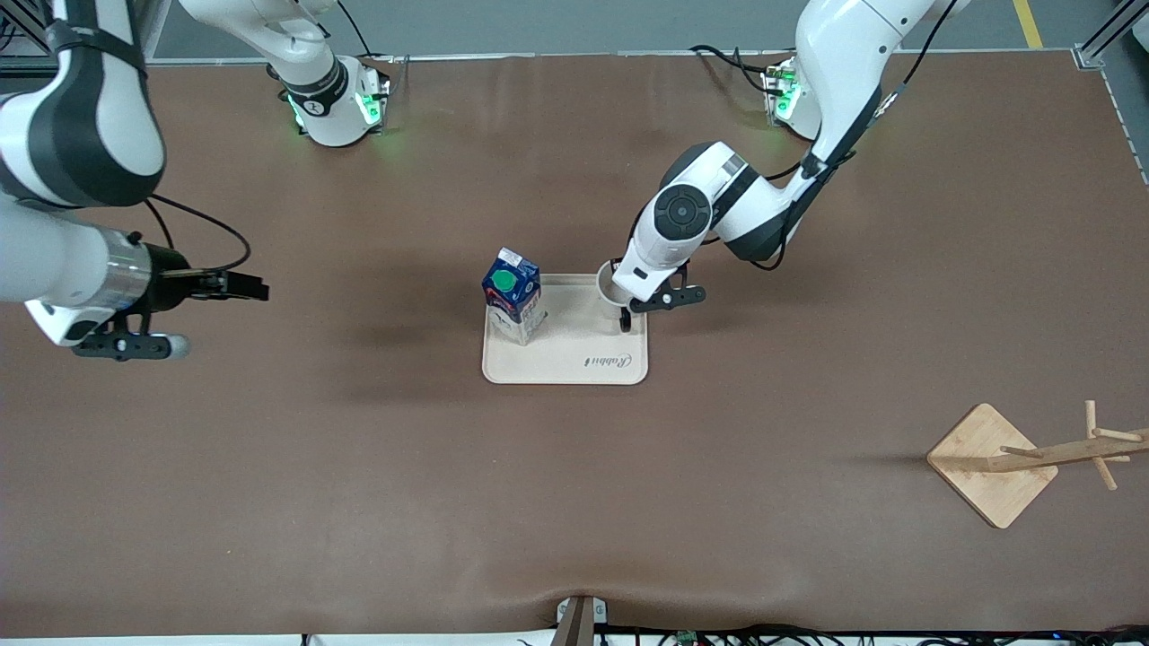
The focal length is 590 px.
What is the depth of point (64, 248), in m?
0.519
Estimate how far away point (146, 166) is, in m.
0.510
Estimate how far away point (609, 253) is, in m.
1.186
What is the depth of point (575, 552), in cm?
98.8
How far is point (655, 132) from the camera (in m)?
1.274
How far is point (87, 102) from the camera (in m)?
0.470
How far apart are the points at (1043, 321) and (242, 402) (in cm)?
150.6
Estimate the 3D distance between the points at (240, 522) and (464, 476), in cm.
39.0
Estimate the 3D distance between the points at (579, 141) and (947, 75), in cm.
84.0
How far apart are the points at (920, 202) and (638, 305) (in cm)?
72.6
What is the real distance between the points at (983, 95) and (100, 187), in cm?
158.0
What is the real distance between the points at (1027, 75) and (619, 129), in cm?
92.8
